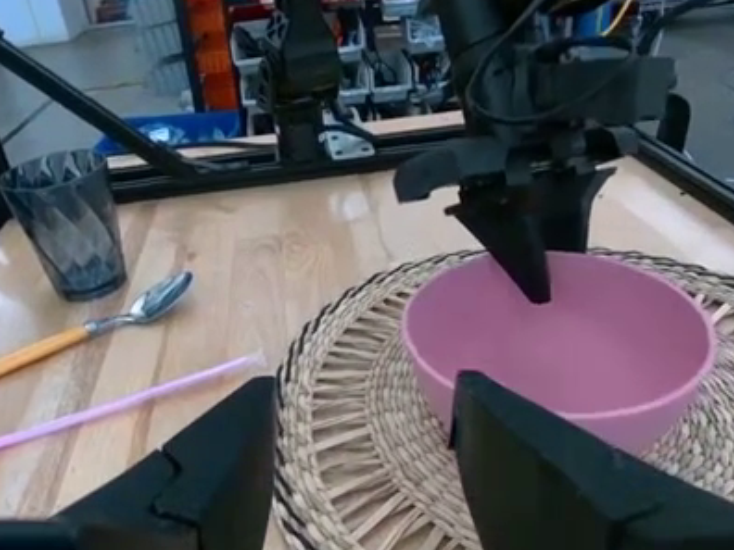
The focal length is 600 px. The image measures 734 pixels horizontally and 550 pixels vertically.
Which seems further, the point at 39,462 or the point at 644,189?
the point at 644,189

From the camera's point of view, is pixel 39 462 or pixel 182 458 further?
pixel 39 462

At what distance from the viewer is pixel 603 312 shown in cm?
37.0

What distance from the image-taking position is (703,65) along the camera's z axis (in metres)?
3.947

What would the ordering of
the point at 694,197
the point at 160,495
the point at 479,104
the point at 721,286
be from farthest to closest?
the point at 694,197 > the point at 721,286 > the point at 479,104 > the point at 160,495

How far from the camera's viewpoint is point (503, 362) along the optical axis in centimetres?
38.8

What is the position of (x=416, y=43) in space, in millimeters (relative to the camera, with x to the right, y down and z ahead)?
(166, -824, 2195)

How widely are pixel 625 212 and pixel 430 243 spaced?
186 mm

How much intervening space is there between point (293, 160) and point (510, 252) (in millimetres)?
397

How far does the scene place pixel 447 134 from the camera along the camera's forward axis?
756 millimetres

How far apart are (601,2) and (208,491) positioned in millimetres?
357

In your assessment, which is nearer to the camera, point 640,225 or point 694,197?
point 640,225

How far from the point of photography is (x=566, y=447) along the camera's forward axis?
0.078 meters

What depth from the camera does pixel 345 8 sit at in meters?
2.205

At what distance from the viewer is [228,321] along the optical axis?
18.63 inches

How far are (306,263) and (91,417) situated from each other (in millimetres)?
232

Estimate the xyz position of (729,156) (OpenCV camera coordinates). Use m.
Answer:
(1.535, -0.504, 2.754)

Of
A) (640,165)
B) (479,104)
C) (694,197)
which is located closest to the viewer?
(479,104)

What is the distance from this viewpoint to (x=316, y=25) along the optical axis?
62.0 cm

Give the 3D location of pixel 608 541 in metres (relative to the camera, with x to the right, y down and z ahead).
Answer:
(0.024, 0.027, 0.063)

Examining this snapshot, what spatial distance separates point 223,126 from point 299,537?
216.1cm

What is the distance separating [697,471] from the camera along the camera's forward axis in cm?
32.7

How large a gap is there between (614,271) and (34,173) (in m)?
0.456
